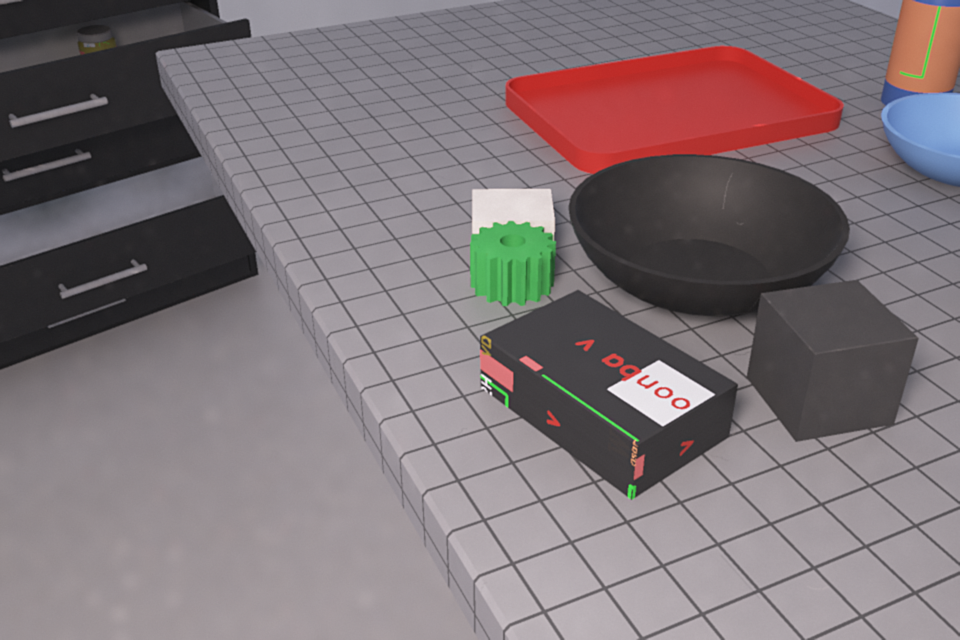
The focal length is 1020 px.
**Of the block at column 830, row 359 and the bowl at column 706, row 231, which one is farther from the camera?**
bowl

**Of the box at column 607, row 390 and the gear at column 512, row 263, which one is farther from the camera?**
gear

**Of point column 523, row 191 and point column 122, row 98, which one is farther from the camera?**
point column 122, row 98

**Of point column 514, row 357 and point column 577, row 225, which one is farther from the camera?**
point column 577, row 225

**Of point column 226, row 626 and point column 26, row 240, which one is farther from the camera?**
point column 26, row 240

